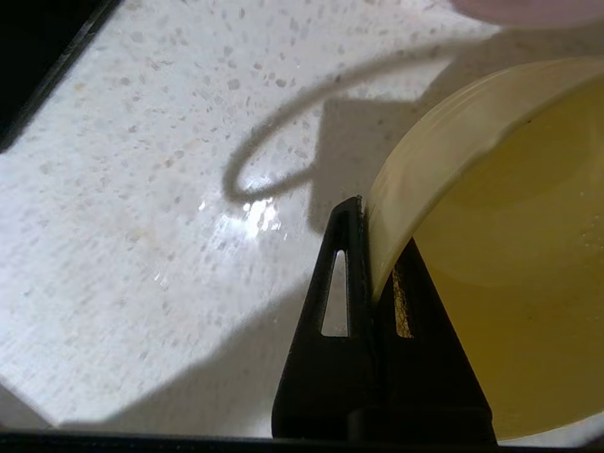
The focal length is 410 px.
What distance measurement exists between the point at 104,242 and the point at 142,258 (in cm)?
1.9

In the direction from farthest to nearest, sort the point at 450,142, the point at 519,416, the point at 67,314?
1. the point at 67,314
2. the point at 519,416
3. the point at 450,142

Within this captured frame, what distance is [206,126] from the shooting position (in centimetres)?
16.9

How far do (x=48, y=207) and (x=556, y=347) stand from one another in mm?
226

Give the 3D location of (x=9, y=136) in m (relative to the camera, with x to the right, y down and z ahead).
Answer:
(-0.126, -0.039, 0.181)

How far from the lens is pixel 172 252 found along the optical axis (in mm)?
189

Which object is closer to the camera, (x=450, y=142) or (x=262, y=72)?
(x=450, y=142)

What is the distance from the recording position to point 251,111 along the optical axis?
0.165 meters

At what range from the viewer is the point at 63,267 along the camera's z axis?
0.655 feet

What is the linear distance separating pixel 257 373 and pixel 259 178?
0.099 metres

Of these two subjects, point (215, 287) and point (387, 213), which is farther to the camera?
point (215, 287)

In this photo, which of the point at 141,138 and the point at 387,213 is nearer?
the point at 387,213

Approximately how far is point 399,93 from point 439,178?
75mm

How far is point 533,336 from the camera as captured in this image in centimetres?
16.0

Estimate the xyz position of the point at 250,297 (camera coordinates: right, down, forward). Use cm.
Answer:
(-2.4, 3.3, 19.2)

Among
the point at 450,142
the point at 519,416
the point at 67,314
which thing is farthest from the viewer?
the point at 67,314

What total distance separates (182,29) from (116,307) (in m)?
0.131

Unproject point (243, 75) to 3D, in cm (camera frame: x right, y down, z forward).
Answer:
(-2.3, -5.9, 16.2)

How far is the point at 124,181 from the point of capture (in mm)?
181

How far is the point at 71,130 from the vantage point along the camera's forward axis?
0.177 metres

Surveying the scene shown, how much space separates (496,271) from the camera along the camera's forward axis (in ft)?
0.554

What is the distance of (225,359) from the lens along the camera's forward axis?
20.5 centimetres

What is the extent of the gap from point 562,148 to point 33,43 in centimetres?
20.5
